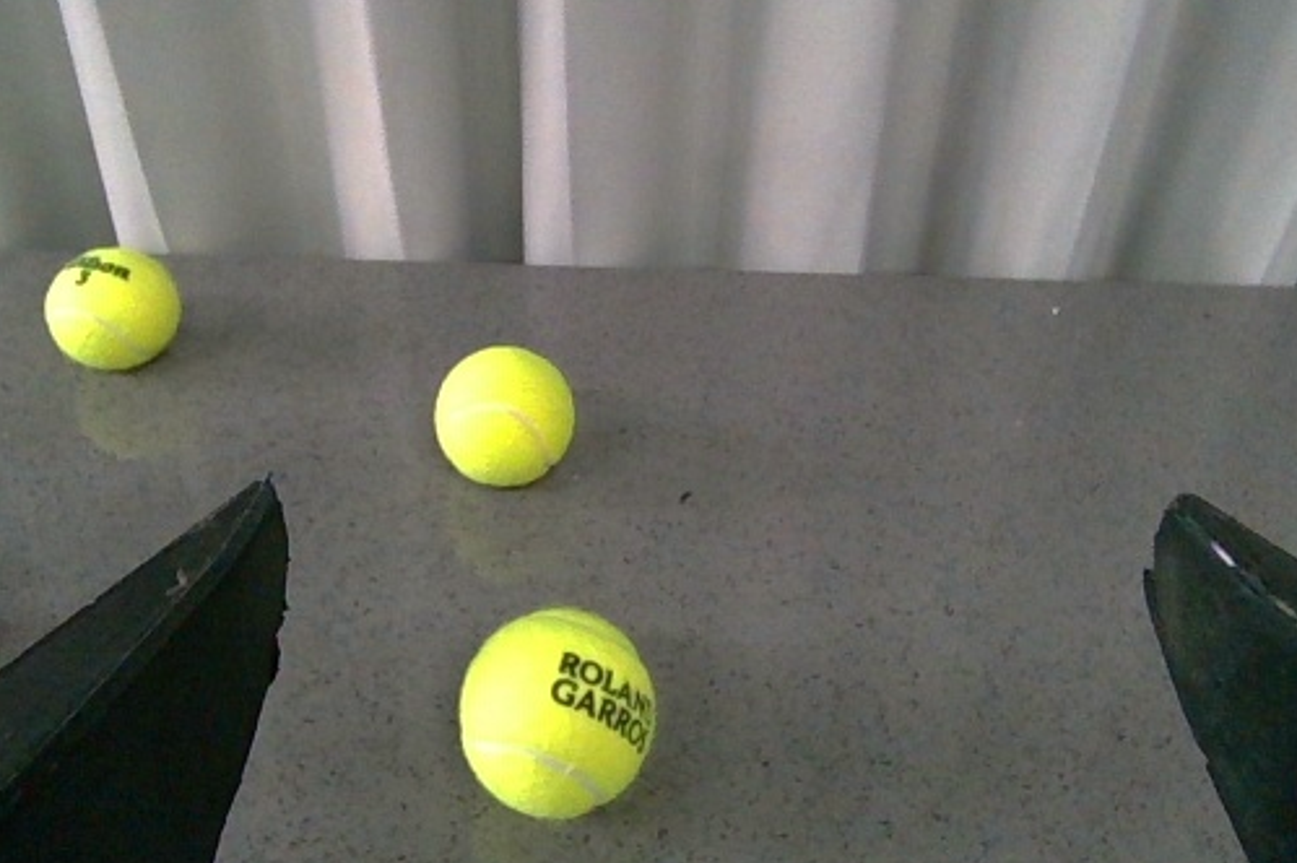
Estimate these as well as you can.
The ball @ (554, 695) has a depth from the camera of thirteen inches.
